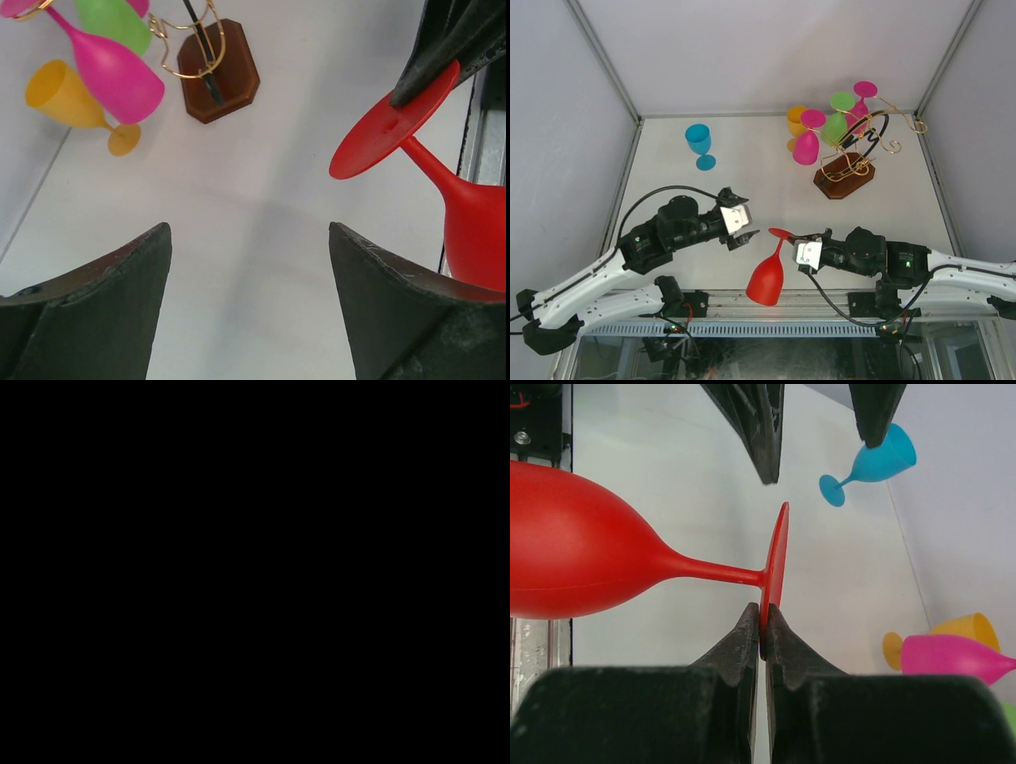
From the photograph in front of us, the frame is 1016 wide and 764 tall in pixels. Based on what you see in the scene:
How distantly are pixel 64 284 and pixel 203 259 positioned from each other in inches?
14.95

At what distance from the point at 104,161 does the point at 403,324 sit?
617mm

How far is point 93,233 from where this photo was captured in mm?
542

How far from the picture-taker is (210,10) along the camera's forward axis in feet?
2.120

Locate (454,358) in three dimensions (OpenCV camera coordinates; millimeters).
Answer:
(39, 33, 60)

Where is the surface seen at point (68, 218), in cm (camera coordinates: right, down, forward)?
(-33.7, 5.2, 57.5)

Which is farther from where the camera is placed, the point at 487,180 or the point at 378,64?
the point at 378,64

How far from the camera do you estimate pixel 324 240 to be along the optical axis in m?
0.400

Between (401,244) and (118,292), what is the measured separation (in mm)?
351

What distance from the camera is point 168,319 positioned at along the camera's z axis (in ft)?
1.430

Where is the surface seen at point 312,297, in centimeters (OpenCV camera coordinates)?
(7.3, 13.0, 38.0)

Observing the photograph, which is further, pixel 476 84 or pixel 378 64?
pixel 378 64

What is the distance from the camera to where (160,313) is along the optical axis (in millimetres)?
443

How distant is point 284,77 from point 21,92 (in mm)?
505

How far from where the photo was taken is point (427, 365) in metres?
0.069

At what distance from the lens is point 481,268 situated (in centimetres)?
15.3

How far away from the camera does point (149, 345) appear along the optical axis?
0.116 metres

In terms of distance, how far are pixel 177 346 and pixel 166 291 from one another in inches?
2.95

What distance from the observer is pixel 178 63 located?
61.0 centimetres

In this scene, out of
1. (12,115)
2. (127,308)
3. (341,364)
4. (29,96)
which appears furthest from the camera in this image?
(12,115)

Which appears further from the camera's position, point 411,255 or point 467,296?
point 411,255

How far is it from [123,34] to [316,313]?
46.0 centimetres

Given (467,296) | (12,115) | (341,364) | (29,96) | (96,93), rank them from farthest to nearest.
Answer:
(12,115) → (29,96) → (96,93) → (341,364) → (467,296)
